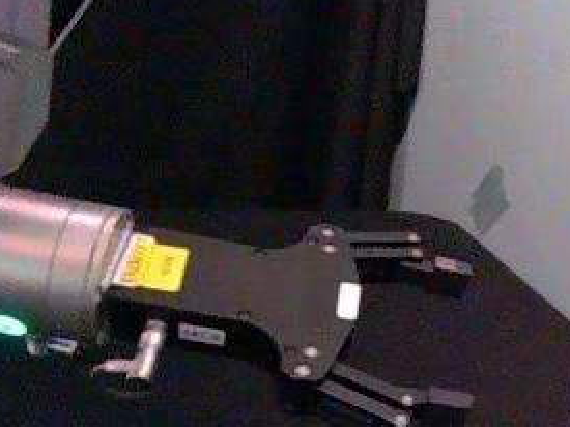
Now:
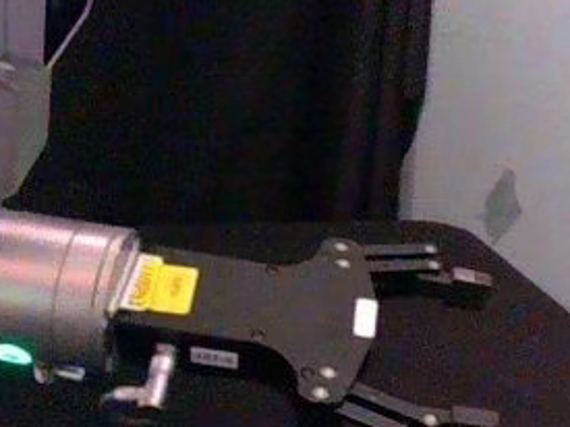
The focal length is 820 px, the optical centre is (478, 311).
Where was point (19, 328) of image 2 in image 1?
[15, 300]
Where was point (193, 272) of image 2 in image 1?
[184, 252]
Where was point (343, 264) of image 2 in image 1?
[328, 249]
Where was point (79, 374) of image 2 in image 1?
[71, 346]
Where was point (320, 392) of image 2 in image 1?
[302, 370]
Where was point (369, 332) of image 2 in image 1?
[352, 315]
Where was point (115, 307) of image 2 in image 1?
[107, 283]
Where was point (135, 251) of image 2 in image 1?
[129, 230]
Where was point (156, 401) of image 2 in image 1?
[144, 373]
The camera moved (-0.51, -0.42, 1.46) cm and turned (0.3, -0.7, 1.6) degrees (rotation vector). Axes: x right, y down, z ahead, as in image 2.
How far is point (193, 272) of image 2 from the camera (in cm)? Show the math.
In image 1: (184, 252)
Lens distortion: small
Corrected for the turn = (184, 252) rotated by (-0.3, 0.7, -1.6) degrees = (194, 265)
Parallax in y = 265 - 272 = -7 px, too small to triangulate
Depth by eye ≈ 32.3 cm
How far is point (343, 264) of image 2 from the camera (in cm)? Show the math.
In image 1: (328, 249)
Lens distortion: small
Corrected for the turn = (328, 249) rotated by (-0.3, 0.7, -1.6) degrees = (337, 258)
Parallax in x = 337 - 343 = -6 px, too small to triangulate
Depth by eye ≈ 34.6 cm
